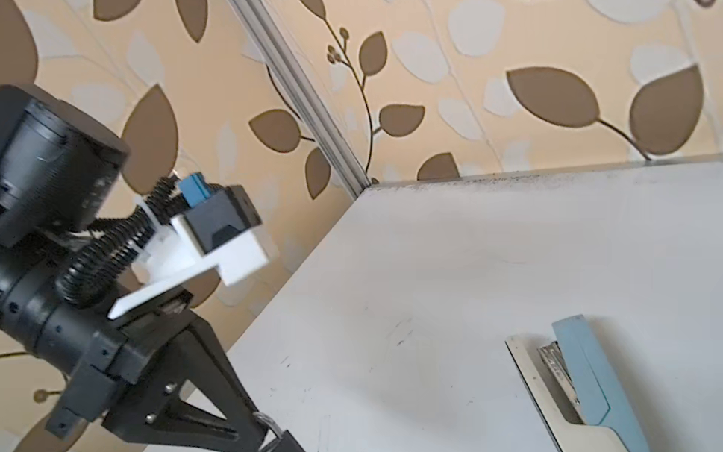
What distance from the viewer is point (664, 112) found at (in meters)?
0.54

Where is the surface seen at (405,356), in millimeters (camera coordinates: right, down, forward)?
(48, 133, 527)

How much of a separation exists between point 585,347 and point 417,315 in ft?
0.73

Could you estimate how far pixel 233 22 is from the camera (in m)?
0.85

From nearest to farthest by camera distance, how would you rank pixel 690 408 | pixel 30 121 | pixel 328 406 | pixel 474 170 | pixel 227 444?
pixel 30 121, pixel 227 444, pixel 690 408, pixel 328 406, pixel 474 170

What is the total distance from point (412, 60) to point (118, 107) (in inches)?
16.72

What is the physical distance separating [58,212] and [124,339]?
79 mm

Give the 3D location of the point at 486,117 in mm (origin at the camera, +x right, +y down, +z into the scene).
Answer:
(170, -133, 691)

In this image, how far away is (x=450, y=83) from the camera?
698mm

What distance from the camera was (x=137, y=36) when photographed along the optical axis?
758mm

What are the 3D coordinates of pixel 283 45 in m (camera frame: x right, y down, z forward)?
(-0.129, -0.277, 0.867)

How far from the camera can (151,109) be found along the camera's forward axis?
76.6 centimetres

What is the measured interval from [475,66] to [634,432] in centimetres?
46.7

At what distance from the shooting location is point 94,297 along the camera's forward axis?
274 millimetres

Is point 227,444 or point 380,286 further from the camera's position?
point 380,286

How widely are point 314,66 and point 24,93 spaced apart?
2.078ft

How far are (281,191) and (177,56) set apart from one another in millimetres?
257

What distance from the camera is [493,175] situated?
740 mm

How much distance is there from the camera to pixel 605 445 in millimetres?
303

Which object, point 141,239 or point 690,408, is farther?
point 690,408

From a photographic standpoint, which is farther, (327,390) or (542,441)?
(327,390)

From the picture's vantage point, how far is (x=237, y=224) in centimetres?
27.1

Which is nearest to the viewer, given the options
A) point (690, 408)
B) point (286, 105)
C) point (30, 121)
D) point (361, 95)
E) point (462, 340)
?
point (30, 121)
